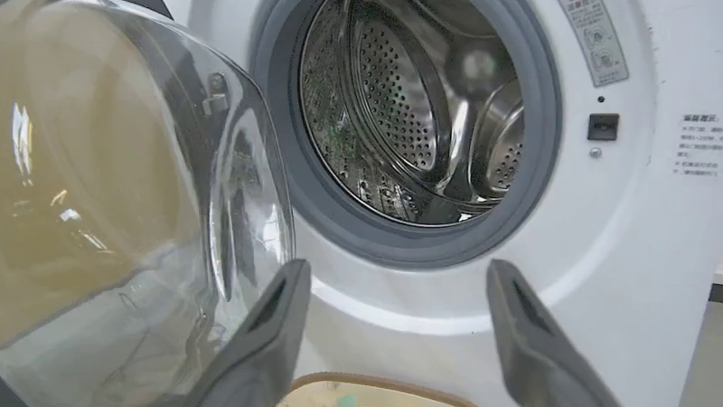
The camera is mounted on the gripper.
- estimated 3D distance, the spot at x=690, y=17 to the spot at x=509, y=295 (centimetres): 31.0
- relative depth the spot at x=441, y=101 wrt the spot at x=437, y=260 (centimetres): 32.0
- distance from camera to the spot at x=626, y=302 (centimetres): 38.5
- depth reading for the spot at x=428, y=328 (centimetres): 51.8
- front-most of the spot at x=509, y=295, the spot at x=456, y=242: spot at x=509, y=295
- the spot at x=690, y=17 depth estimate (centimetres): 29.1
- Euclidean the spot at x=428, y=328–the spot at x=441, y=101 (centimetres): 44.7
